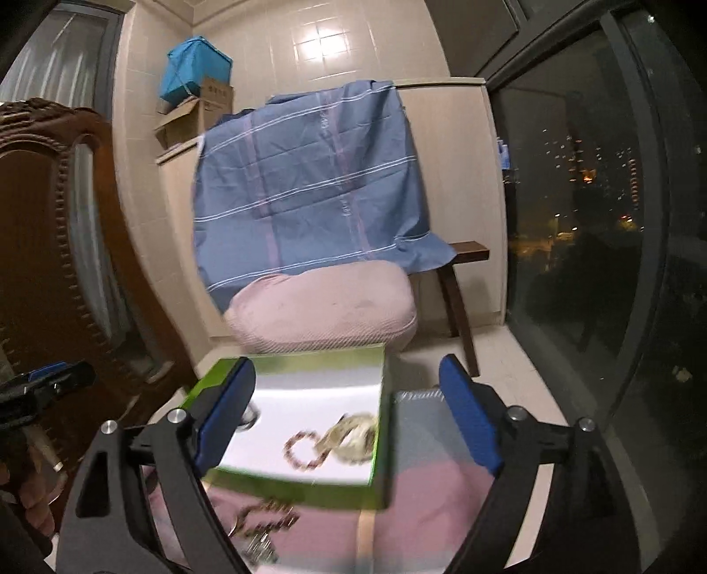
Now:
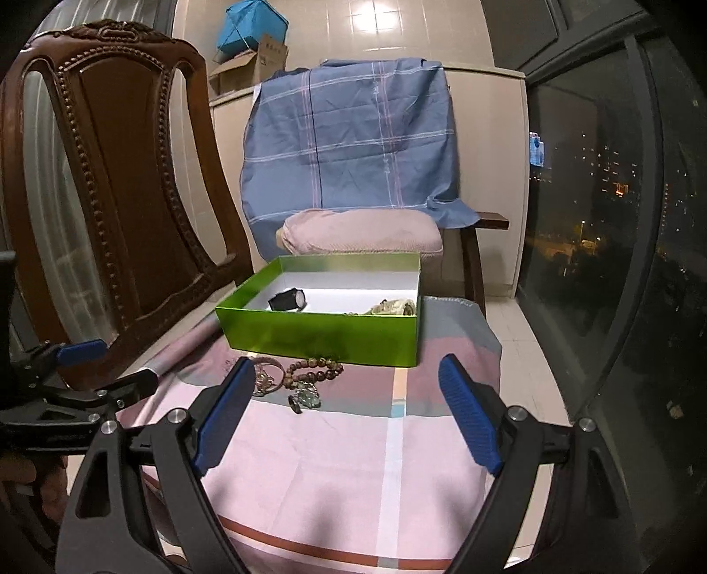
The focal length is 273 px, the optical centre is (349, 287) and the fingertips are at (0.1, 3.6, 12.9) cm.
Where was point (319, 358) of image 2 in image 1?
[272, 501]
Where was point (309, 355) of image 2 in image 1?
[262, 495]
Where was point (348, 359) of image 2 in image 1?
[305, 502]
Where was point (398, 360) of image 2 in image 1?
[363, 504]
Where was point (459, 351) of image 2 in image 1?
[440, 488]
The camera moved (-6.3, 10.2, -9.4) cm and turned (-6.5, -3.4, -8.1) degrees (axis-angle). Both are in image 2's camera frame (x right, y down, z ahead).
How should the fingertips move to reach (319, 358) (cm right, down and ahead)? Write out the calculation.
Match in image 1: (272, 501)
Lens distortion: too large to triangulate
Depth by eye ≈ 33.5 cm
Right of the camera ≈ -3.7 cm
Down from the camera ≈ 9.0 cm
Offset = (right, down, depth) − fingertips = (-3.7, 9.0, 33.5) − (0.1, 3.6, 12.9) = (-3.8, 5.4, 20.6) cm
Between the fingers? no
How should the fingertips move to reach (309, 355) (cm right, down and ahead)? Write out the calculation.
Match in image 1: (262, 495)
Lens distortion: too large to triangulate
Depth by eye ≈ 34.1 cm
Right of the camera ≈ -5.0 cm
Down from the camera ≈ 8.8 cm
Offset = (right, down, depth) − fingertips = (-5.0, 8.8, 34.1) − (0.1, 3.6, 12.9) = (-5.1, 5.2, 21.2) cm
Between the fingers? no
